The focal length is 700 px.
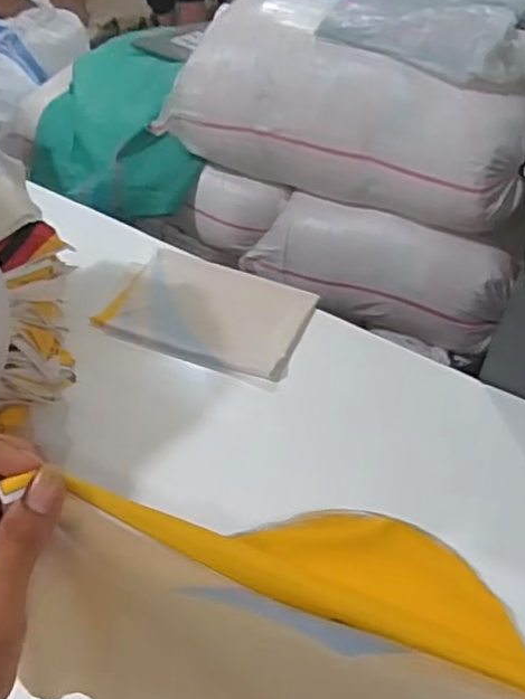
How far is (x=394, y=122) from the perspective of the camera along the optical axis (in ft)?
4.12

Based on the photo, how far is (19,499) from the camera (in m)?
0.29

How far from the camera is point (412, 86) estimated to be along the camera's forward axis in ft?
3.98

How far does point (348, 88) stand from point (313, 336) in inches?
19.47

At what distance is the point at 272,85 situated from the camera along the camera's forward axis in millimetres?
1356

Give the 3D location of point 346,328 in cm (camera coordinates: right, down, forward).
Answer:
(12.8, -2.9, 108.1)

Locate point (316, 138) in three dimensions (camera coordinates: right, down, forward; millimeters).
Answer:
(100, -389, 1365)

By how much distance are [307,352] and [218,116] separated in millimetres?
623

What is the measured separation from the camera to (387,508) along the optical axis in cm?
92.6

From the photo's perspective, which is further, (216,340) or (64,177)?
(64,177)

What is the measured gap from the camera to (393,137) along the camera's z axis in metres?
1.27

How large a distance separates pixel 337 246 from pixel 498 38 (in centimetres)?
45.6

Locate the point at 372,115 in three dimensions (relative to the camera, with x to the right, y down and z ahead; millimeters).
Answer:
(191, -401, 1278)

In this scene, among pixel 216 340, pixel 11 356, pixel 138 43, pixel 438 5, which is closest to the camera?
pixel 11 356

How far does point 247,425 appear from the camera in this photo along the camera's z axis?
962mm

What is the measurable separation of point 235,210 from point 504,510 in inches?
35.90

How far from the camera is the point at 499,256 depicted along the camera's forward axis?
4.324ft

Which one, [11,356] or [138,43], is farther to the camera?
[138,43]

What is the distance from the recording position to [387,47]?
4.050 ft

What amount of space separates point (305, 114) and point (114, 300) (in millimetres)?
531

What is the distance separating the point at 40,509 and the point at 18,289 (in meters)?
0.59

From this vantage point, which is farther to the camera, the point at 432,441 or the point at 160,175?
the point at 160,175

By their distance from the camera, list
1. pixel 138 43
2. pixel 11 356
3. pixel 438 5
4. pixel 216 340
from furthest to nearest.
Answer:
pixel 138 43 → pixel 438 5 → pixel 216 340 → pixel 11 356
